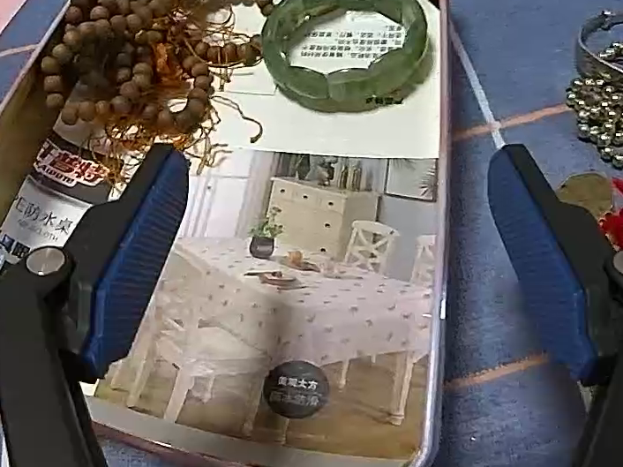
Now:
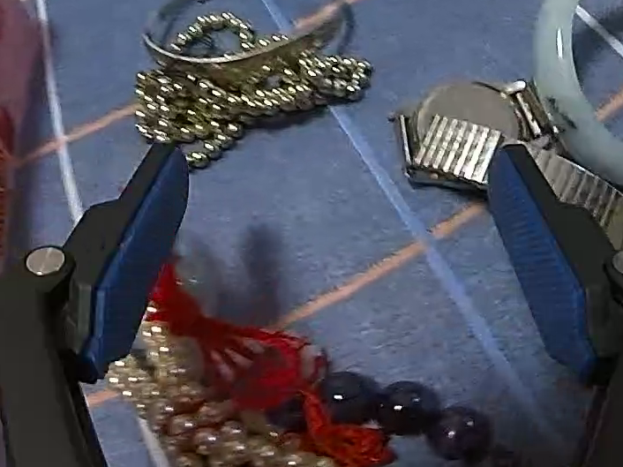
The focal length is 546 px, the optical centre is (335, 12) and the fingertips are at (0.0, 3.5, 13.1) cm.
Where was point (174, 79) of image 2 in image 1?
[612, 91]
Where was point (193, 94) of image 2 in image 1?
out of view
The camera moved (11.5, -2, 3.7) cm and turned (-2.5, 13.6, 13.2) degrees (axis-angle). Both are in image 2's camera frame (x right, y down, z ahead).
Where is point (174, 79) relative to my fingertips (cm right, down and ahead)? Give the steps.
Match in image 1: (612, 91)
Lens distortion: too large to triangulate
Depth ~ 17.0 cm
Right of the camera ~ -5.2 cm
Down from the camera ~ 2.2 cm
From the fingertips = (right, down, depth) - fingertips = (-5.2, 2.2, 17.0) - (0.0, 3.5, 13.1) = (-5.2, -1.3, 3.9) cm
If I closed now, would that point be between the fingertips? no
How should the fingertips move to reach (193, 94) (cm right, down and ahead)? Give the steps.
Match in image 1: out of view, so can't triangulate
Depth ~ 16.8 cm
Right of the camera ~ -4.5 cm
Down from the camera ~ 2.6 cm
From the fingertips = (right, down, depth) - fingertips = (-4.5, 2.6, 16.8) - (0.0, 3.5, 13.1) = (-4.5, -0.9, 3.7) cm
If I closed now, would that point be between the fingertips? no
